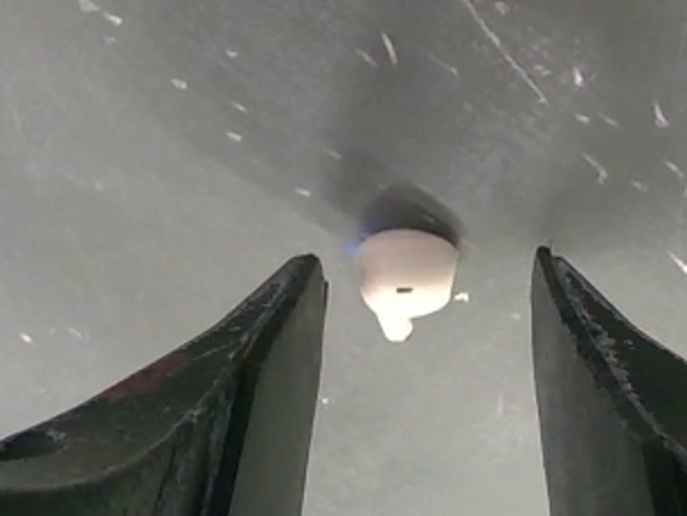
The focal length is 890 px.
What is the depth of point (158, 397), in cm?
8.5
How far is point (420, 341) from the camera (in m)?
0.179
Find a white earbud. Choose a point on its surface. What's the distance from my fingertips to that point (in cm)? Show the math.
Where the fingertips would meet: pixel (428, 269), depth: about 14.9 cm
White earbud: pixel (408, 267), depth: about 14.7 cm
Forward = object depth - fingertip depth = 14.7 - 14.9 = -0.2 cm
Right of the fingertips: about -0.3 cm
Down from the fingertips: about -0.1 cm
Distance = sqrt(forward^2 + right^2 + down^2) = sqrt((-0.2)^2 + (-0.3)^2 + (-0.1)^2) = 0.4 cm
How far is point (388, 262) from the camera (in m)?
0.148
